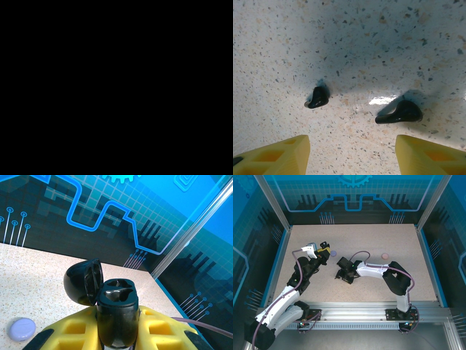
In terms of distance from the camera, does the spot at pixel 144,268 exceed the black charging case at 116,311?
=> yes
Estimate depth: the spot at pixel 145,264. Measure in cm. A rough figure will do.
=> Somewhere near 90 cm.
Can you tell how far the spot at pixel 121,229 is from the camera? Measure in cm. A rough figure will do.
=> The camera is 66 cm from the spot at pixel 121,229.
What's the 3D distance the black charging case at 116,311 to the spot at pixel 76,185? Measure in cm. A rough figure will do.
=> I get 51 cm.
how far apart the spot at pixel 151,235 and the spot at pixel 80,264
Measure in cm. A rough figure will do.
=> Around 72 cm, point to point.
